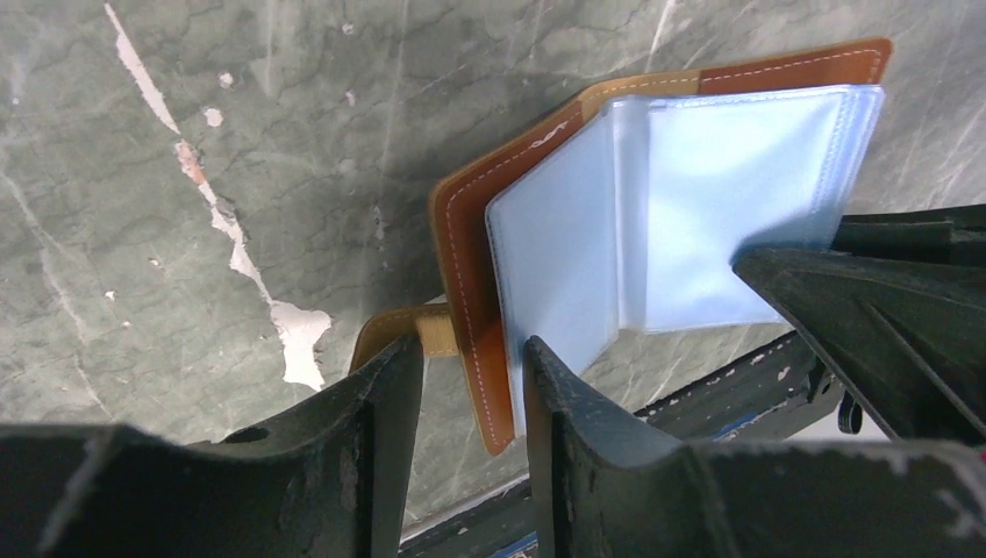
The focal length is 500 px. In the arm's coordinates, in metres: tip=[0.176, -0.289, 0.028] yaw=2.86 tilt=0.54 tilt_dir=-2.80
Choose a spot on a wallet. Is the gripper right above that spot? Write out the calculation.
Wallet: at (457, 326)
Where the gripper would land: (471, 340)
Gap right in the image ≈ -0.007 m
Gap up in the image ≈ 0.015 m
Image right, in the arm's axes = (cos(yaw), sin(yaw)) = (cos(2.86), sin(2.86)) = (-0.961, 0.278)
Image up, in the arm's axes = (-sin(yaw), cos(yaw)) = (-0.278, -0.961)
Move = gap right · image right + gap up · image up = -0.007 · (-0.961, 0.278) + 0.015 · (-0.278, -0.961) = (0.003, -0.016) m
New position = tip + move = (0.176, -0.289) + (0.003, -0.016) = (0.179, -0.305) m
Distance to move = √(0.003² + (-0.016)²) = 0.016 m
Lined up (within 0.02 m)? 0.016 < 0.02, so yes
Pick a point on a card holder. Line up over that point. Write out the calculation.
Card holder: at (693, 179)
Where the gripper would land: (471, 340)
Gap right in the image ≈ 0.078 m
Gap up in the image ≈ 0.037 m
Image right, in the arm's axes = (cos(yaw), sin(yaw)) = (cos(2.86), sin(2.86)) = (-0.961, 0.278)
Image up, in the arm's axes = (-sin(yaw), cos(yaw)) = (-0.278, -0.961)
Move = gap right · image right + gap up · image up = 0.078 · (-0.961, 0.278) + 0.037 · (-0.278, -0.961) = (-0.085, -0.014) m
New position = tip + move = (0.176, -0.289) + (-0.085, -0.014) = (0.091, -0.303) m
Distance to move = √((-0.085)² + (-0.014)²) = 0.086 m
Lined up to begin with (within 0.02 m)? 0.086 ≥ 0.02, so no
